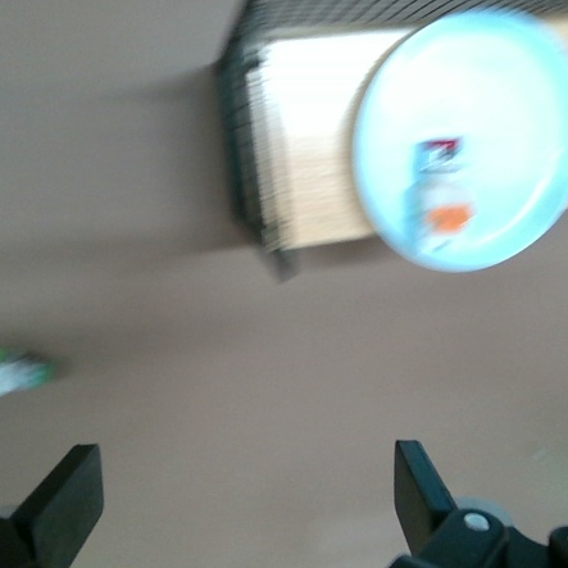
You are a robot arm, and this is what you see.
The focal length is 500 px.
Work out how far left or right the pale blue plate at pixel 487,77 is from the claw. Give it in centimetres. Right by 16.2 cm.
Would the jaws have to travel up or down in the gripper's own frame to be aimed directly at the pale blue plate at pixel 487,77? Up.
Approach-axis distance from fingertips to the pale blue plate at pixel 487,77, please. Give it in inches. 8.6 in.
